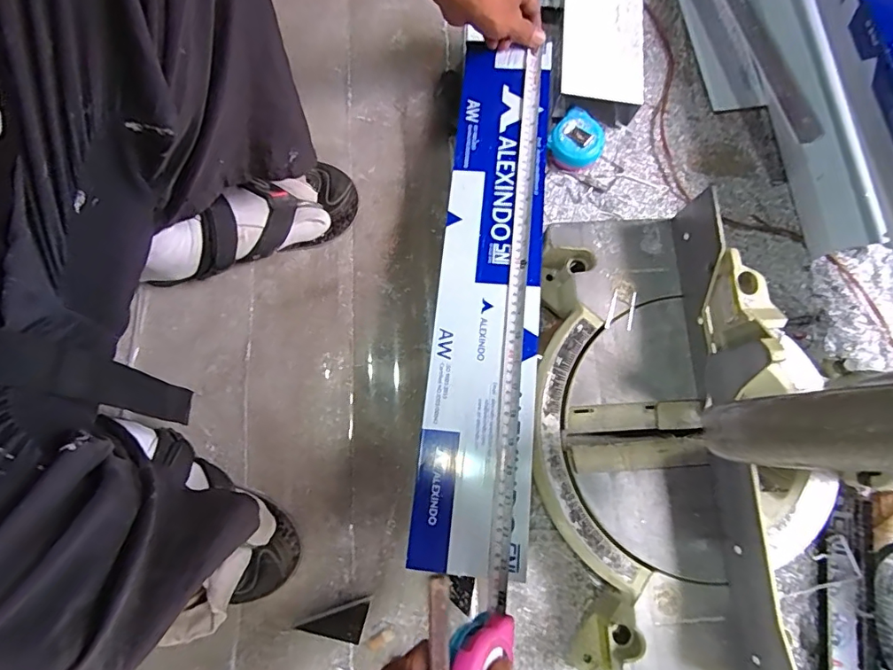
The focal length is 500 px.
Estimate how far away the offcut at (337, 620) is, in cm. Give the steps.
Edges: (294, 626), (364, 626)
Physical size: about 7.1 cm
Apparent size = 364 - 294 = 70 px
Depth = focal length * physical size / apparent size = 500 * 7.1 / 70 = 50.7 cm
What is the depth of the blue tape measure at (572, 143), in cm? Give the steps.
Edges: (596, 120), (555, 166)
Physical size: about 7.6 cm
Apparent size = sqrt((596 - 555)^2 + (166 - 120)^2) = 62 px
Depth = focal length * physical size / apparent size = 500 * 7.6 / 62 = 61.3 cm
